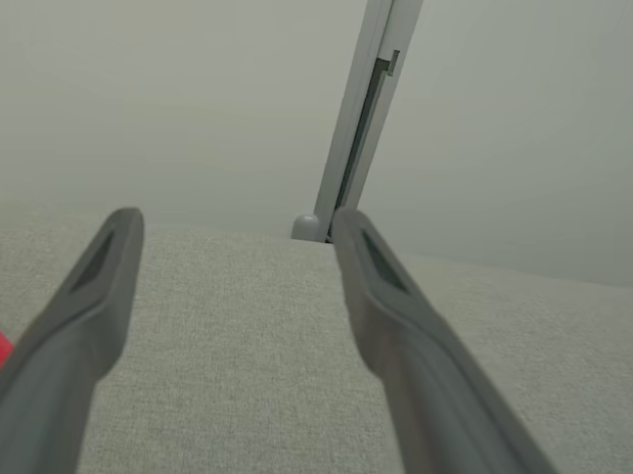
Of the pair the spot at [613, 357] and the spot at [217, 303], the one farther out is the spot at [613, 357].
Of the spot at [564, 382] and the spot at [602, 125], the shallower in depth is the spot at [564, 382].
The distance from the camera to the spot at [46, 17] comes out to 59 centimeters.
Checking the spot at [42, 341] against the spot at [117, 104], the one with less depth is the spot at [42, 341].
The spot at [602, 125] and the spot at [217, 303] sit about 65 centimeters from each other.
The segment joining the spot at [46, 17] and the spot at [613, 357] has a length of 71 centimeters.
